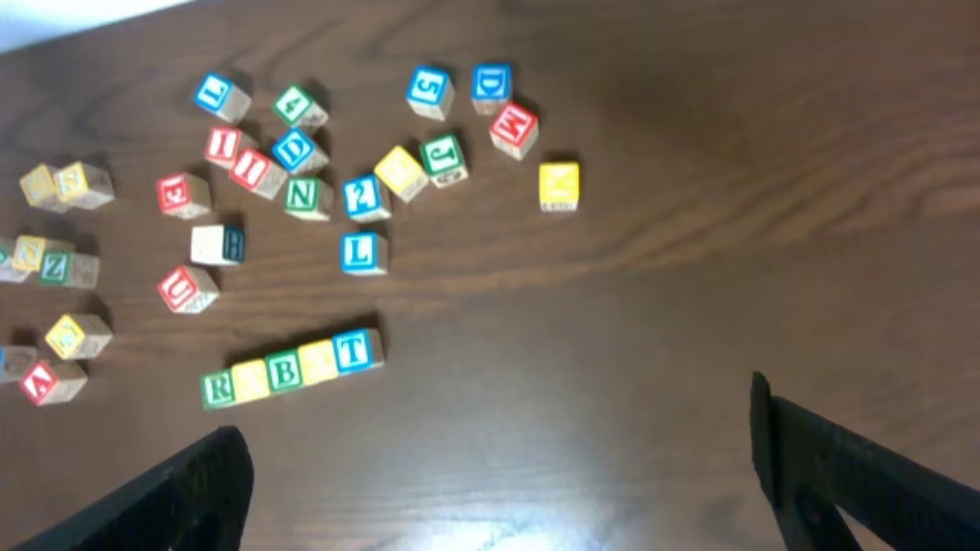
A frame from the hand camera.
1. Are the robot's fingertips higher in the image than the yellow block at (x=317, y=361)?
No.
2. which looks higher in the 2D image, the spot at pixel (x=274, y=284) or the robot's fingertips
The spot at pixel (x=274, y=284).
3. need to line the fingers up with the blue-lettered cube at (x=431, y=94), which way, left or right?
Left.
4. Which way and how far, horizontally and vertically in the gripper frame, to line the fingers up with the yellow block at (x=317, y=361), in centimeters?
Left by 13.7 centimeters and down by 16.0 centimeters.
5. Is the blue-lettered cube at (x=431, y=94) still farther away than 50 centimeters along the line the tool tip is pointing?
No.
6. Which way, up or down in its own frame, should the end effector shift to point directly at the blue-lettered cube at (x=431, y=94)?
Up.
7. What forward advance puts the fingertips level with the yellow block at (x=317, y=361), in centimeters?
26.2 centimeters.
